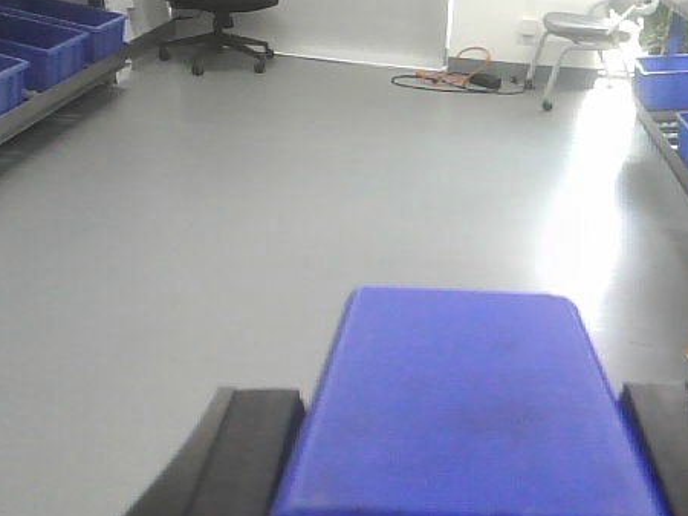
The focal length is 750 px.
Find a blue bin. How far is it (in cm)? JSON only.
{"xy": [467, 481], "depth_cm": 8.1}
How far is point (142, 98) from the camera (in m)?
3.538
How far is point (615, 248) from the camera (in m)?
2.473
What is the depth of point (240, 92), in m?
3.767
